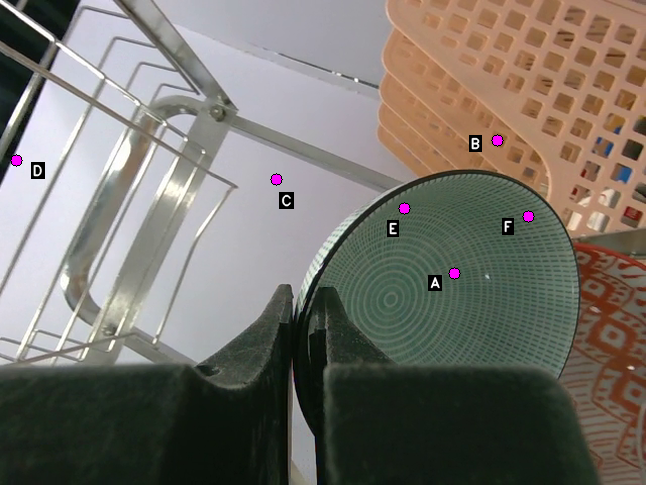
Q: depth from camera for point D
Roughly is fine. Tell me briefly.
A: 771 millimeters, roughly.
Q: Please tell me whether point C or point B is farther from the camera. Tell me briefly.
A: Point C is deeper.
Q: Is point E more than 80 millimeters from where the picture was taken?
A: Yep
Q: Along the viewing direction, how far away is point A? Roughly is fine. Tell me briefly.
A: About 176 millimeters.
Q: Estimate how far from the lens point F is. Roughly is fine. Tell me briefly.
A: 153 millimeters from the camera.
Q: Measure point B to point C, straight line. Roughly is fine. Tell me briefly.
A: It comes to 397 millimeters.
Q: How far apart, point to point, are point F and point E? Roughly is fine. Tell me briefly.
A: Best guess: 48 millimeters.
